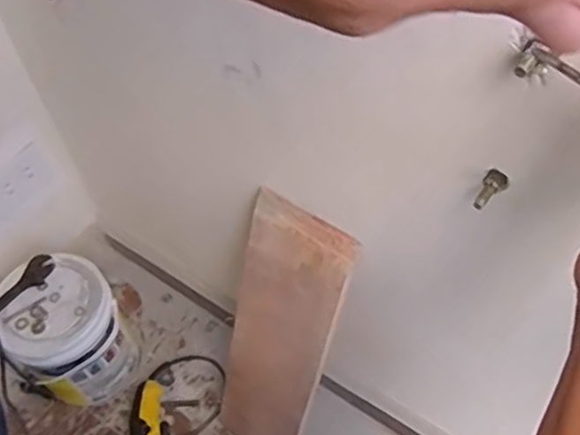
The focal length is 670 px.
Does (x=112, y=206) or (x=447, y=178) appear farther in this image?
(x=112, y=206)

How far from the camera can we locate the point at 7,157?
97.7 centimetres

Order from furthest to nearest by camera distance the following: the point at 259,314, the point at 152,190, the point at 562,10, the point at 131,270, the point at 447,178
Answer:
1. the point at 131,270
2. the point at 152,190
3. the point at 259,314
4. the point at 447,178
5. the point at 562,10

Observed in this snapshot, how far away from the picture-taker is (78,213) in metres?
1.155

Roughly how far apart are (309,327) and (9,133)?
0.514m

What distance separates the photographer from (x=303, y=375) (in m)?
0.857

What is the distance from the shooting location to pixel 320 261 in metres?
0.743

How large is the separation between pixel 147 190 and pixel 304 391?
370 mm

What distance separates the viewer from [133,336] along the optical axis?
3.825ft

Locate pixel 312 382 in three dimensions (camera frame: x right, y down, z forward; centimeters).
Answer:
(2.8, 21.2, 85.1)

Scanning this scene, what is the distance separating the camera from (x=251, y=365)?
3.042ft

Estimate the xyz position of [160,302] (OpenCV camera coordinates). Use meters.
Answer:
(-0.228, 0.150, 1.176)

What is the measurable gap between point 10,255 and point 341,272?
641 mm

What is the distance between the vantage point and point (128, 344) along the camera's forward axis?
3.519 ft

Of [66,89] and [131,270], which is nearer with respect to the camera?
[66,89]

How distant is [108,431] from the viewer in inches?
41.83

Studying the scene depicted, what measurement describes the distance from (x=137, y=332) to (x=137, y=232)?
0.726ft

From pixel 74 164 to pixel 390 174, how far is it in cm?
57.8

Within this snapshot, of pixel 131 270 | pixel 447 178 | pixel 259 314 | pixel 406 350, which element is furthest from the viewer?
pixel 131 270

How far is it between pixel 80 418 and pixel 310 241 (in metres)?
0.573

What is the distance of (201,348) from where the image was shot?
1143 millimetres

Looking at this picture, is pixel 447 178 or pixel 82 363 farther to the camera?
pixel 82 363

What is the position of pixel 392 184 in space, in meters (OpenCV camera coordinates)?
(0.096, -0.030, 0.623)
